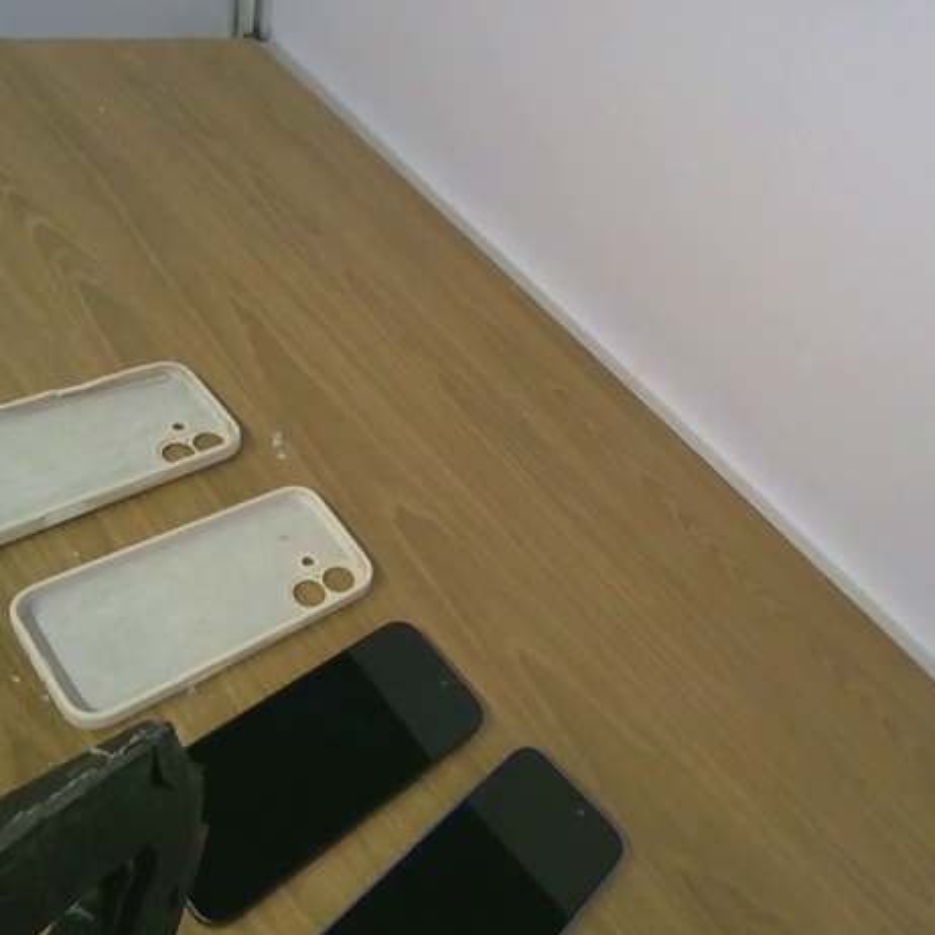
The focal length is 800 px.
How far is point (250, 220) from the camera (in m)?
0.582
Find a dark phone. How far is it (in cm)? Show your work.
Position in the image: (327, 749)
Edges: (257, 705), (351, 827)
Apparent span = sqrt((351 - 257)**2 + (827 - 705)**2) = 154 px
Physical span ~ 6.9 cm
Depth = focal length * physical span / apparent span = 800 * 6.9 / 154 = 35.8 cm
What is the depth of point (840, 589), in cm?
54.4
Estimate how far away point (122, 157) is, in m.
0.578
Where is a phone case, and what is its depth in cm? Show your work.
Position in the image: (124, 629)
Edges: (38, 671), (342, 526)
Apparent span = sqrt((342 - 38)**2 + (671 - 526)**2) = 337 px
Physical span ~ 15.2 cm
Depth = focal length * physical span / apparent span = 800 * 15.2 / 337 = 36.1 cm
